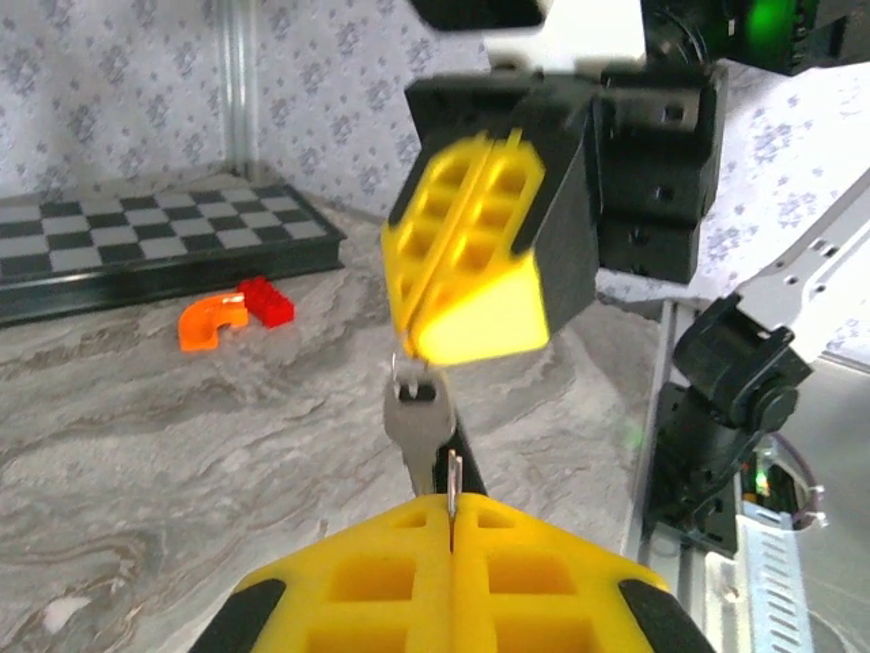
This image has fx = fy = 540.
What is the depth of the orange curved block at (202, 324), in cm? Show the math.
Physical size ≈ 6.6 cm
Edges: (179, 331), (247, 313)
Size in the image = √((247 - 179)² + (331 - 313)²) = 70 px
Distance = focal length × physical size / size in the image = 540 × 6.6 / 70 = 50.9 cm
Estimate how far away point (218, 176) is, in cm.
88.9
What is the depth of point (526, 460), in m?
0.449
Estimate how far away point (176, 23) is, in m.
0.734
